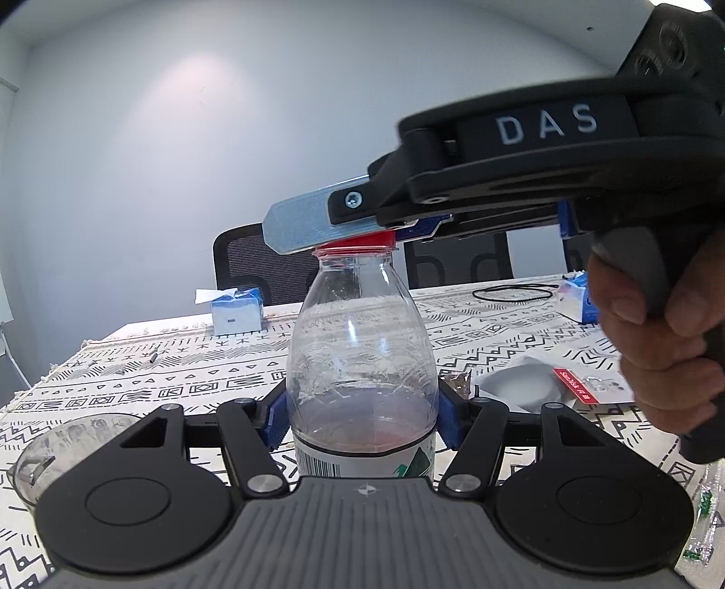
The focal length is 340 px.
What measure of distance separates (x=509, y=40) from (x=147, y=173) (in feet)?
8.248

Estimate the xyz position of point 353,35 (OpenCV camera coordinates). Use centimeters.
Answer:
(-6.1, -157.9, 146.4)

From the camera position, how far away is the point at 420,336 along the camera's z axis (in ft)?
0.357

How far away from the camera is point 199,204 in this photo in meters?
1.428

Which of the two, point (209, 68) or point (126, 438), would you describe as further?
point (209, 68)

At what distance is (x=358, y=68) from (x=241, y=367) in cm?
177.8

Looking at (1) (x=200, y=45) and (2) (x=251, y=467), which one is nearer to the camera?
(2) (x=251, y=467)

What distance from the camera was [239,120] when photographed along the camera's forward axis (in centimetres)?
141.4

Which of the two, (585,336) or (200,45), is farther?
(200,45)

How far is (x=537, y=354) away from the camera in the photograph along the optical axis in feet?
1.234

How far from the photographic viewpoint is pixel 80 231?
1.241 meters

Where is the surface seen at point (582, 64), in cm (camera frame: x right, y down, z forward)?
(192.8, -216.5, 188.9)

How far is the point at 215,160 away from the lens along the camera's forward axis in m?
1.416

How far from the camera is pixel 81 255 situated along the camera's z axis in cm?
126.1

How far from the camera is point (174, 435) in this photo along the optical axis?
2.92 inches

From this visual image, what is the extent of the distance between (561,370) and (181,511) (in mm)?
338

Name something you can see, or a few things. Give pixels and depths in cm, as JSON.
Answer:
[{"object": "bottle", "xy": [363, 358], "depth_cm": 10.1}]

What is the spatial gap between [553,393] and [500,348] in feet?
0.545
